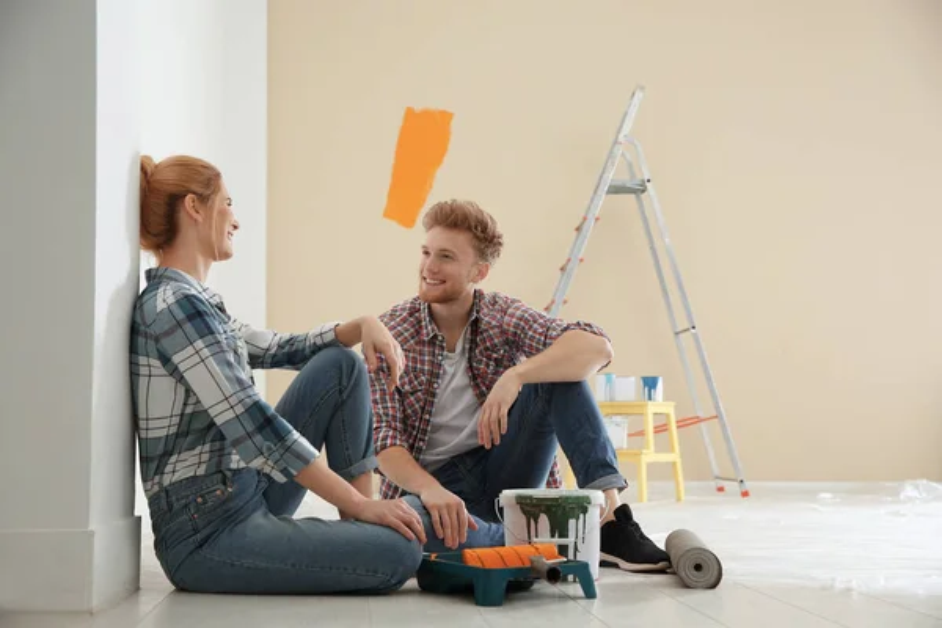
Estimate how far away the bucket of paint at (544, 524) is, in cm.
189.6
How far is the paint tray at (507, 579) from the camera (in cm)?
181.9
